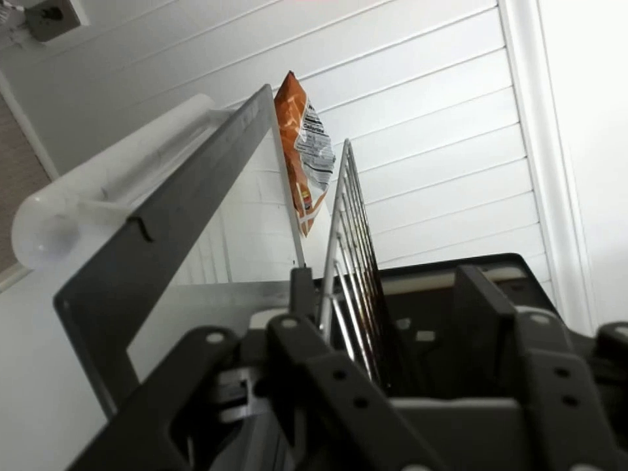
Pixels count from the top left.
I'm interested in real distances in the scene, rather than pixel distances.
Euclidean distance the spot at pixel (560, 88) to the spot at pixel (216, 141)	100.7 cm
more remote of the orange bag near (301, 150) and the spot at pixel (585, 284)	the spot at pixel (585, 284)
lens-to-spot at pixel (190, 337) distance	11.6 cm
the spot at pixel (560, 88) z-depth	101.8 cm
the spot at pixel (9, 23) observed depth	107.9 cm
the spot at pixel (33, 57) depth from viewpoint	112.5 cm
camera distance the spot at pixel (59, 112) minus the spot at pixel (216, 141)	95.5 cm
distance between the orange bag near (301, 150) and the spot at pixel (33, 57)	97.0 cm
